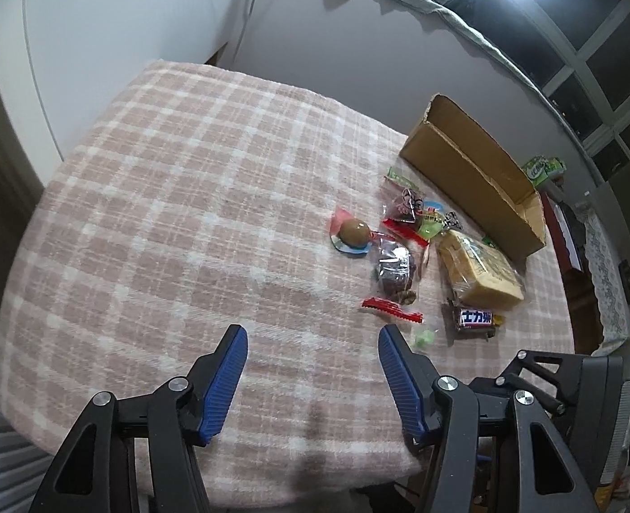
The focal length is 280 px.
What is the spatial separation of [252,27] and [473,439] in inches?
33.33

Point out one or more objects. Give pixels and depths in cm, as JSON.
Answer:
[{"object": "small green candy", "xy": [423, 337], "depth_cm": 23.5}, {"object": "table", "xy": [176, 211], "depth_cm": 20.2}, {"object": "wrapped bread loaf", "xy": [481, 268], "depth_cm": 24.5}, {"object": "open cardboard box", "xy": [471, 174], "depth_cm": 29.6}]

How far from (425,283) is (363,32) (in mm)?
665

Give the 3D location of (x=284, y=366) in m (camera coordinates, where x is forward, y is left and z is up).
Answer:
(0.183, 0.021, -0.077)

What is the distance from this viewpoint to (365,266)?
245 millimetres

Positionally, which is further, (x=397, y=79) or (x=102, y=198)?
(x=397, y=79)

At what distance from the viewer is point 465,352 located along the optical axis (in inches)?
9.67

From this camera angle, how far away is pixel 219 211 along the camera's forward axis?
217 mm

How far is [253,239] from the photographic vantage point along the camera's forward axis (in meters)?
0.22

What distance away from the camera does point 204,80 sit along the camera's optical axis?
27.6 cm

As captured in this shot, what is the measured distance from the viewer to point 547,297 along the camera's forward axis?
1.200 feet

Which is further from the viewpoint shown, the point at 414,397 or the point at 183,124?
the point at 183,124

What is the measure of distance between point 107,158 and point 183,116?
9.3 centimetres

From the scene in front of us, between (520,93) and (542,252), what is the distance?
21.76 inches

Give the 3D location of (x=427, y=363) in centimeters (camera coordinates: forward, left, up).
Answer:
(8.6, -3.9, -3.7)

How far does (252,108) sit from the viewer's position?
0.922 feet

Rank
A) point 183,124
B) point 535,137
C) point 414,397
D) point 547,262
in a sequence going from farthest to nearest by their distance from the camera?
point 535,137 → point 547,262 → point 183,124 → point 414,397

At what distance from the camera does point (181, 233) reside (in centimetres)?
19.7
